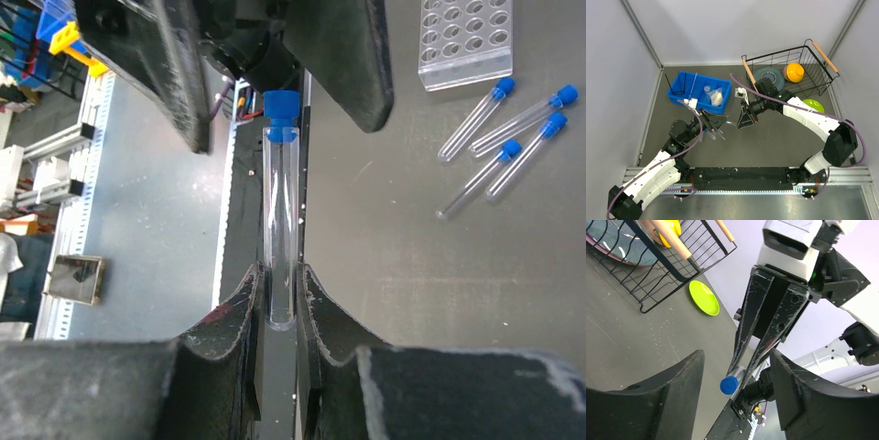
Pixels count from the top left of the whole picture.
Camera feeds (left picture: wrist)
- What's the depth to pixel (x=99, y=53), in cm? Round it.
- Close to 12 centimetres.
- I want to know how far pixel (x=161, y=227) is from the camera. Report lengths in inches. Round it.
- 21 inches.
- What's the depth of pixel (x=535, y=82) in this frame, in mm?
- Approximately 307 millimetres.
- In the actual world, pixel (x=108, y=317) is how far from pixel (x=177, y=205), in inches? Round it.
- About 8 inches, straight-line.
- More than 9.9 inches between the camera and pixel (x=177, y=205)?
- Yes.
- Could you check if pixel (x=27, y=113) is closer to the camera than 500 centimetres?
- Yes.
